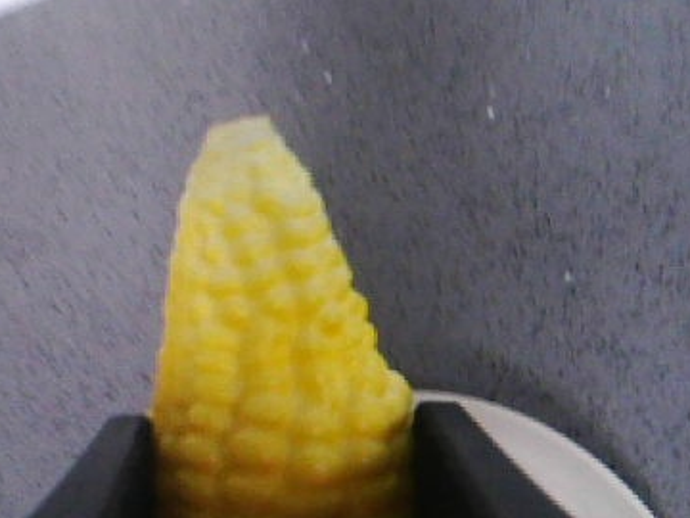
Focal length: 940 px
Between the point at (664, 340) and the cob at (273, 373), the one that lies farther from the camera is the point at (664, 340).
Between the point at (616, 511) and the point at (58, 378), the one that lies farther from the camera is the point at (58, 378).
Between the point at (167, 459) and the plate at (591, 484), the one that lies farther from the camera is the plate at (591, 484).
Between the point at (428, 451) and the point at (85, 378), the one that lies farther from the camera is the point at (85, 378).
In this image, the depth of the point at (142, 495) is roughly 10 cm.
